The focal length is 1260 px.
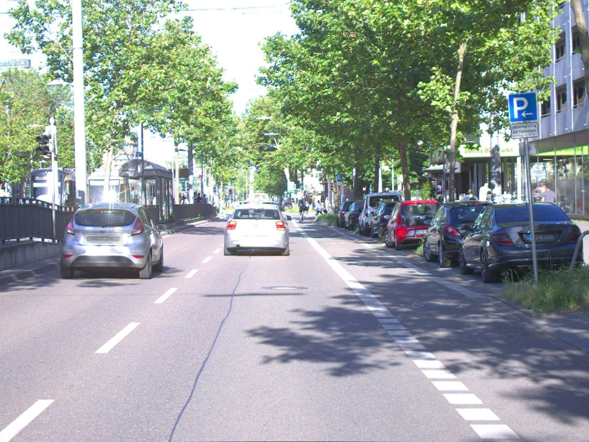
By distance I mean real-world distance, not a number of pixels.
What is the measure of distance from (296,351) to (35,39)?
35.1m

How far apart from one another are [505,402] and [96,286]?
12627 millimetres

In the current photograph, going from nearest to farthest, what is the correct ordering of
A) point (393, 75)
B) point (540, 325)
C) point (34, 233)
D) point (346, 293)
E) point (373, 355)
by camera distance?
point (373, 355)
point (540, 325)
point (346, 293)
point (34, 233)
point (393, 75)

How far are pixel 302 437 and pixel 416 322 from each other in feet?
25.8

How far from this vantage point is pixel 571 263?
2180 centimetres

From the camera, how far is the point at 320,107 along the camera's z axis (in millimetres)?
43218

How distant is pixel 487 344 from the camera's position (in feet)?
43.9

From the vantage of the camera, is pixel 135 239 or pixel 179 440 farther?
pixel 135 239

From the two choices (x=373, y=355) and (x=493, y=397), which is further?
(x=373, y=355)

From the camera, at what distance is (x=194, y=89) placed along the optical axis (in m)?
45.2

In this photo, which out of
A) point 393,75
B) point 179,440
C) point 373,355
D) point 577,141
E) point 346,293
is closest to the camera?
point 179,440

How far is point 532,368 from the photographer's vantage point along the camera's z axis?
11445 millimetres

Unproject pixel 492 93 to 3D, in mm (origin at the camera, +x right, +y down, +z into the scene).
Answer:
(6052, -3865, 38546)

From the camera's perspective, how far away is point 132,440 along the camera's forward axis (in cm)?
776

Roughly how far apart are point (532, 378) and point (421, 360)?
1336 mm

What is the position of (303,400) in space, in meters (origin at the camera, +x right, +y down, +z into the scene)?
(0.07, 1.32, 9.32)

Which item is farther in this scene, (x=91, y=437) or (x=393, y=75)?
(x=393, y=75)

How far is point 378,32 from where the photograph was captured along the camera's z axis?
38.5m

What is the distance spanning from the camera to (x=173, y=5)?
4700cm

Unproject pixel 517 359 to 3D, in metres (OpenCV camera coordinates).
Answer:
(2.15, 1.32, 12.18)

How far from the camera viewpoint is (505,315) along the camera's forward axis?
1651 centimetres

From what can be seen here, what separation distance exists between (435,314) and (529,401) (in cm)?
735

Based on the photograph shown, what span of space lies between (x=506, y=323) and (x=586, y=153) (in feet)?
138
